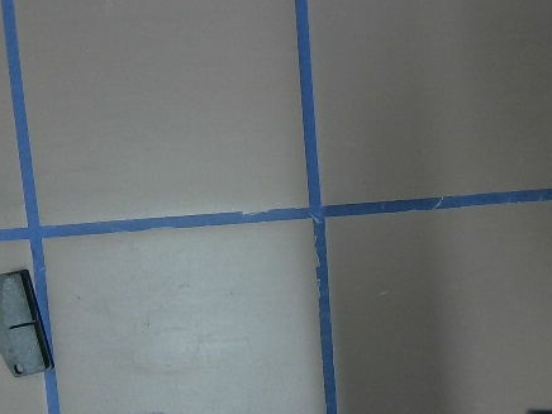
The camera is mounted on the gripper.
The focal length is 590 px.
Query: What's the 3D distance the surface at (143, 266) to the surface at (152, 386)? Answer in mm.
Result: 106 mm or so.
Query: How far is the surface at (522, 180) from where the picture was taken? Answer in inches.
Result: About 19.3 in.
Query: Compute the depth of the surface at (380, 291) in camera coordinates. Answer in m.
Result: That's 0.501 m.
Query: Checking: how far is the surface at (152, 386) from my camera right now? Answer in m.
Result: Approximately 0.512 m.
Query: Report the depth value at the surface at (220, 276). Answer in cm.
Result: The surface at (220, 276) sits about 50.3 cm away.
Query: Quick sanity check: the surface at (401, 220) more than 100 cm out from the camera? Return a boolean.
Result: False
